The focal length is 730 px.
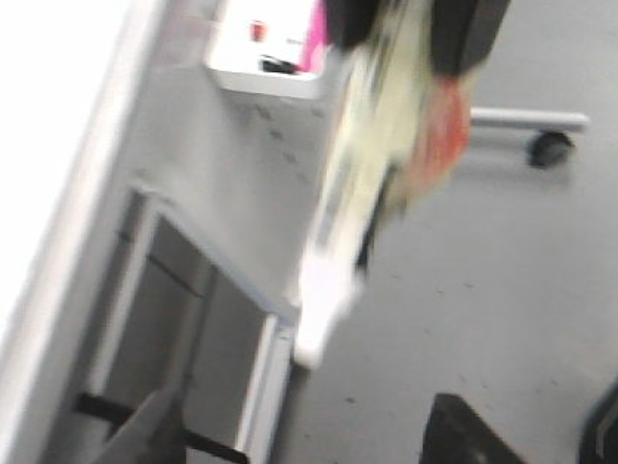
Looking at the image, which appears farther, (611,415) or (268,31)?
(611,415)

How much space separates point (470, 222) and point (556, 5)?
443 mm

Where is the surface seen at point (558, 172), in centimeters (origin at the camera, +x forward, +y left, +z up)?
(117.7, -39.9, 9.6)

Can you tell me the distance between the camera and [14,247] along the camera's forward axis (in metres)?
0.325

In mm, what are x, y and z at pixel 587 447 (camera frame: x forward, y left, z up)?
(948, -359, -278)

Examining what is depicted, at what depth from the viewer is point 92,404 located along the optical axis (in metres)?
0.429

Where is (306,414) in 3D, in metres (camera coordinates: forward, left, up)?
(1.109, 0.003, -0.278)

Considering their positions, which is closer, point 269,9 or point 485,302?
point 269,9

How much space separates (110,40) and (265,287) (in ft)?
1.080

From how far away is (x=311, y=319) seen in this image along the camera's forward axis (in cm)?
15.7

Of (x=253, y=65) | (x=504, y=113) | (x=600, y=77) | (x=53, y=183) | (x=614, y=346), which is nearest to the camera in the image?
(x=53, y=183)

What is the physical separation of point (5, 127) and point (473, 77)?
0.835ft

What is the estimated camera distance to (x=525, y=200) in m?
1.170

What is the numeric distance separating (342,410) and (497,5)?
1023 millimetres

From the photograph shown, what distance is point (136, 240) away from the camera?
457mm

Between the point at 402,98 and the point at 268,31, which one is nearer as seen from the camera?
the point at 402,98

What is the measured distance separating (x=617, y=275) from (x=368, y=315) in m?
0.374

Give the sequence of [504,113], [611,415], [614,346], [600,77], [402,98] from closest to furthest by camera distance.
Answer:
[402,98] < [611,415] < [614,346] < [504,113] < [600,77]

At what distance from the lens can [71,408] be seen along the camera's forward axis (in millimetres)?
415

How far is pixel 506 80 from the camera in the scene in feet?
4.157

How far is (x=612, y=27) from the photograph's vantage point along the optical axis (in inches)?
49.60

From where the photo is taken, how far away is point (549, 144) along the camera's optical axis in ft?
3.743

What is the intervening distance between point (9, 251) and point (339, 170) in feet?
0.754
